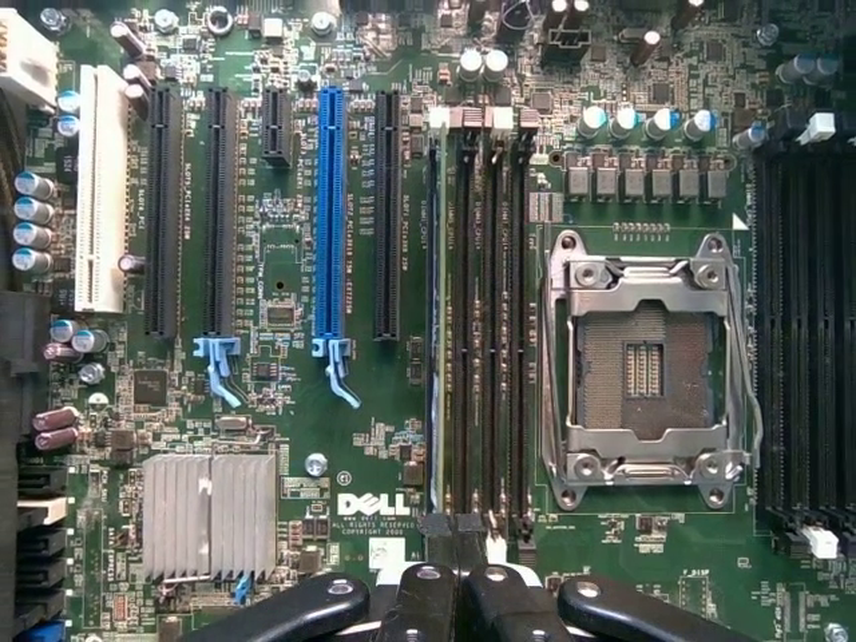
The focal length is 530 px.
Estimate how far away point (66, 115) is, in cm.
19.2
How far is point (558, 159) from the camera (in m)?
0.20
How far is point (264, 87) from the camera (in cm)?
19.8
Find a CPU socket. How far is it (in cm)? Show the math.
Position in the image: (641, 368)
Edge pixels: (648, 258), (650, 485)
Size in pixels = √((650 - 648)² + (485 - 258)²) = 227 px
Actual size ≈ 8.4 cm
Depth = focal length × actual size / size in pixels = 530 × 8.4 / 227 = 19.6 cm
